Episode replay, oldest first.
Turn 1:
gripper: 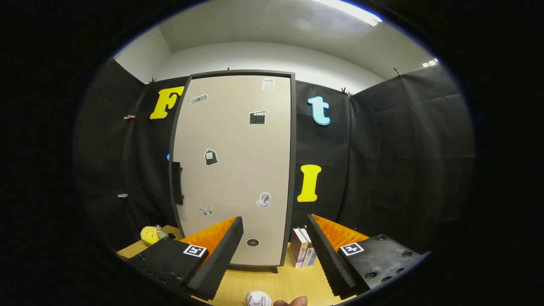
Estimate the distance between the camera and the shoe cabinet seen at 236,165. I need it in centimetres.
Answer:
about 38cm
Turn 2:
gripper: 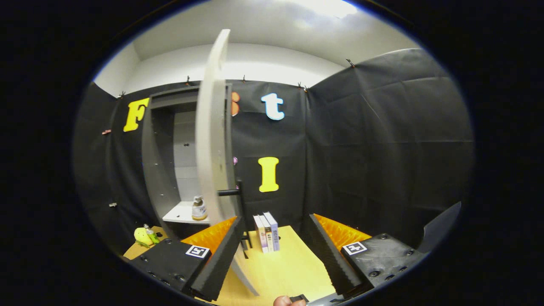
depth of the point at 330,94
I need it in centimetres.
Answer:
about 90cm
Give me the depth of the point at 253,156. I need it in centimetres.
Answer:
about 100cm
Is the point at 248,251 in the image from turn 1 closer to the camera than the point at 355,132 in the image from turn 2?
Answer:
yes
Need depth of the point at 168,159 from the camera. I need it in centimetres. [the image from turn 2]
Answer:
about 64cm
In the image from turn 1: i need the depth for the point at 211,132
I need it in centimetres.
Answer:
about 37cm
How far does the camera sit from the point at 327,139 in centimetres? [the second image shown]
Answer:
about 99cm
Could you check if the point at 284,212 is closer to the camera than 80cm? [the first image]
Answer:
yes
